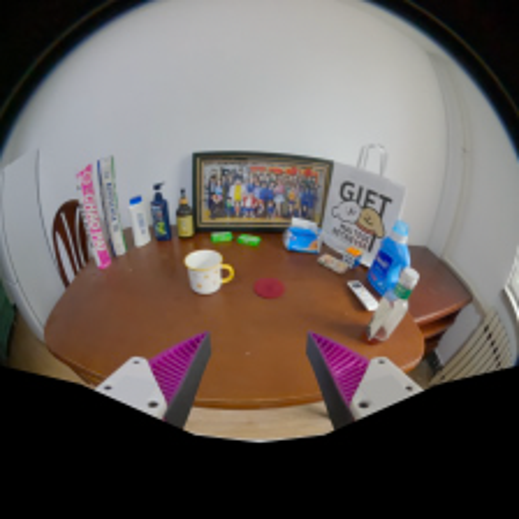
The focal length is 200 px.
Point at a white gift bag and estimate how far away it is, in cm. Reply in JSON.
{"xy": [362, 207], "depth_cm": 63.7}
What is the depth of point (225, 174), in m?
0.690
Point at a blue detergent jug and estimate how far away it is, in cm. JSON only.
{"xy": [392, 256], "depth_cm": 49.4}
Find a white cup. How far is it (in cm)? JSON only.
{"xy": [200, 279], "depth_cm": 47.8}
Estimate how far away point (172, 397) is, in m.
0.067
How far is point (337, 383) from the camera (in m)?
0.080
